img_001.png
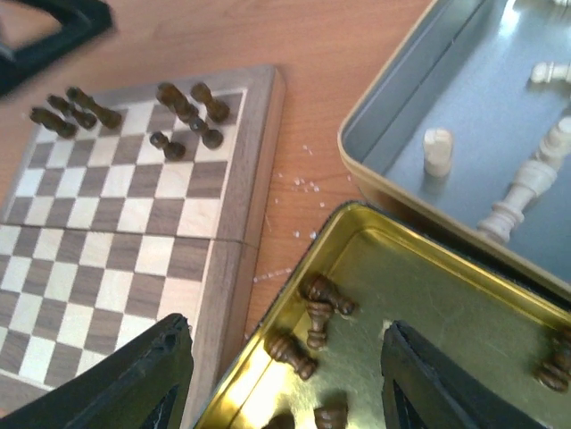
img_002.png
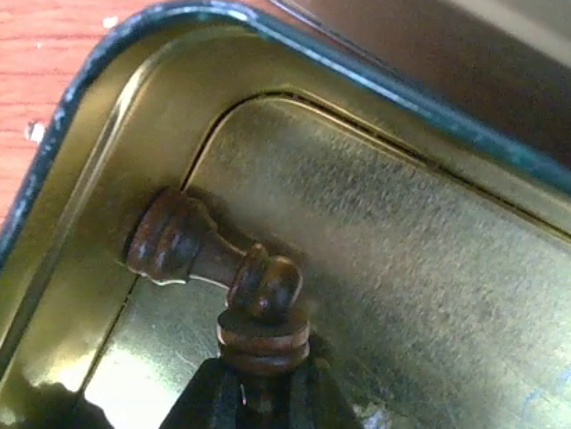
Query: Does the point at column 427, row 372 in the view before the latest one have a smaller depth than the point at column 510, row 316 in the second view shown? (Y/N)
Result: Y
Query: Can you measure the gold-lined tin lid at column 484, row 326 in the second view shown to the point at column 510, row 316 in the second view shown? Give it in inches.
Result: 0.2
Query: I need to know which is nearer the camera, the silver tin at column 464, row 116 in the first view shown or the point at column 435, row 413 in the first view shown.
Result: point at column 435, row 413 in the first view shown
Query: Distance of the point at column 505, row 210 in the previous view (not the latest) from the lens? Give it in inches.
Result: 7.2
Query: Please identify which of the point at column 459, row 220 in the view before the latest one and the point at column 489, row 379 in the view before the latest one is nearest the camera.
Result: point at column 489, row 379 in the view before the latest one
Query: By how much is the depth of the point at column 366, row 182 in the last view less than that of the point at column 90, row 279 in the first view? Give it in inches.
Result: 6.9
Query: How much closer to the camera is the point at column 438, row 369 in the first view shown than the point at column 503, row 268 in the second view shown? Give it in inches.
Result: 1.2
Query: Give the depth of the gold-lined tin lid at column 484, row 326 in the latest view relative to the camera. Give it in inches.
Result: 3.8
